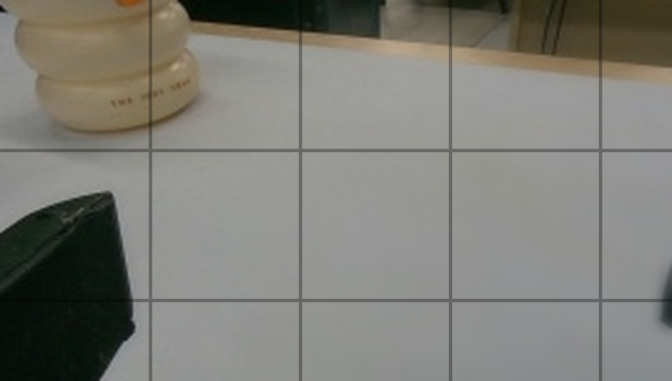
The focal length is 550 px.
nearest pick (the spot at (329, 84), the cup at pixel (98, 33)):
The cup at pixel (98, 33).
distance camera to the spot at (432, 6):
3.468 m.
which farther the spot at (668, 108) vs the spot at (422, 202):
The spot at (668, 108).
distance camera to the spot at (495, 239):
0.225 m.
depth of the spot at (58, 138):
0.344 m.
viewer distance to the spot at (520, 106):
0.340 m.
